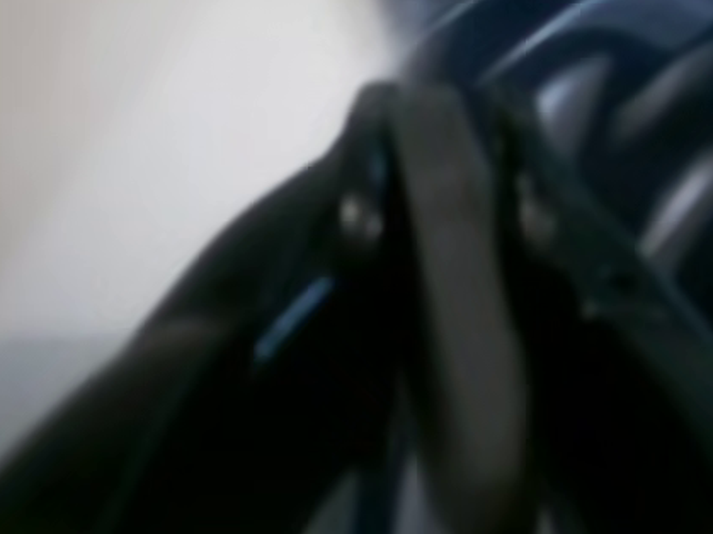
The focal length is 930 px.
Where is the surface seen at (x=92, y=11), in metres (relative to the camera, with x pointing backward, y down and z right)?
(-0.208, -0.058, -0.058)

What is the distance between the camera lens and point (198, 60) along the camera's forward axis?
203mm

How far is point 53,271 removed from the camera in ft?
0.689

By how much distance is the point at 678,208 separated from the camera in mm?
174

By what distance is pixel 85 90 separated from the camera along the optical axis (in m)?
0.210

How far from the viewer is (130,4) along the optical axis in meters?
0.206

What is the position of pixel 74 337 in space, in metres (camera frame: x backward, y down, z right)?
(-0.207, 0.015, -0.060)

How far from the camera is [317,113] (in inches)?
7.65

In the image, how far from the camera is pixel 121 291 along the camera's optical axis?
0.205 metres

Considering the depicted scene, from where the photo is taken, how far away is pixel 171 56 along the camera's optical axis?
0.672ft

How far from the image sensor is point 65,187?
210mm
